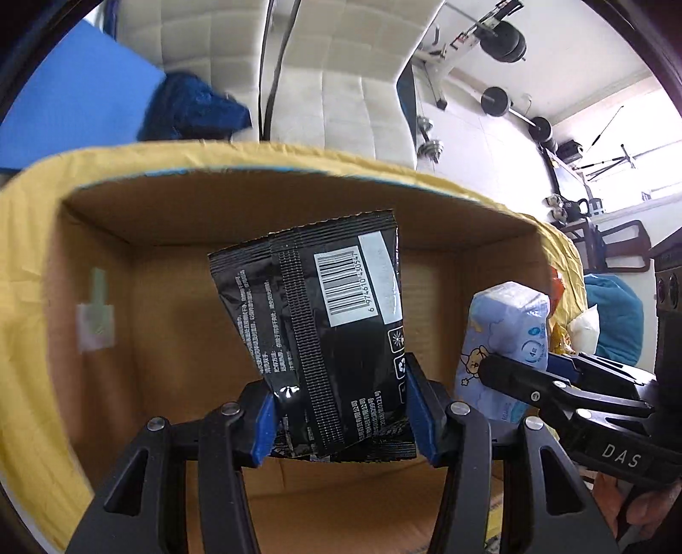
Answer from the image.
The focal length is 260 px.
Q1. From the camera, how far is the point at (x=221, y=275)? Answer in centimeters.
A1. Approximately 8.7 centimeters.

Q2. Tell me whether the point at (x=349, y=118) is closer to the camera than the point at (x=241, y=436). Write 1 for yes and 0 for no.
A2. 0

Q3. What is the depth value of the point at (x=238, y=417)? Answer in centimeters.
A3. I'd estimate 7.2 centimeters.

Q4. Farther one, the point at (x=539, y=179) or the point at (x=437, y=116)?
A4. The point at (x=539, y=179) is further away.

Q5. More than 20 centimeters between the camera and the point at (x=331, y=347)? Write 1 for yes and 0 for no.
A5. 0

